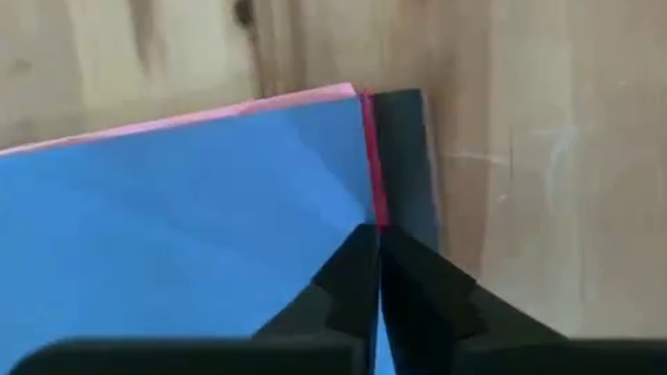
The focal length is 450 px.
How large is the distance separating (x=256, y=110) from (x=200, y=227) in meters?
0.035

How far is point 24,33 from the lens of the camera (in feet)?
0.409

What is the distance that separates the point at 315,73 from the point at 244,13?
0.081 ft

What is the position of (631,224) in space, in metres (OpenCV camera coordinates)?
(0.075, 0.009, 0.110)

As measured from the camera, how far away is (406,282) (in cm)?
7.8

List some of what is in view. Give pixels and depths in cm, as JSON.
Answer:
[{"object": "pink sheet", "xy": [314, 98], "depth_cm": 11.4}]

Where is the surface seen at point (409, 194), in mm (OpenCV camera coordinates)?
(20, 2, 116)

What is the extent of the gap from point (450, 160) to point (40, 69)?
0.117 metres

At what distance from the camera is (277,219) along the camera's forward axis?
0.388ft

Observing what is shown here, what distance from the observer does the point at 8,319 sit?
0.438ft

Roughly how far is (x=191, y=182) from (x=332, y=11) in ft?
0.190

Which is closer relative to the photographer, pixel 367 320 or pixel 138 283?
pixel 367 320

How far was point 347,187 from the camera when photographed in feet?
0.376

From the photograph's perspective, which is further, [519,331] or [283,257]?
[283,257]

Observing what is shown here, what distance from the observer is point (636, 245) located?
111 millimetres

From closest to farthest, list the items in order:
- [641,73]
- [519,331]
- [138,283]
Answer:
[519,331]
[641,73]
[138,283]

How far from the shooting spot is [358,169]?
0.114 meters

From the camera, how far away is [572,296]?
0.115m
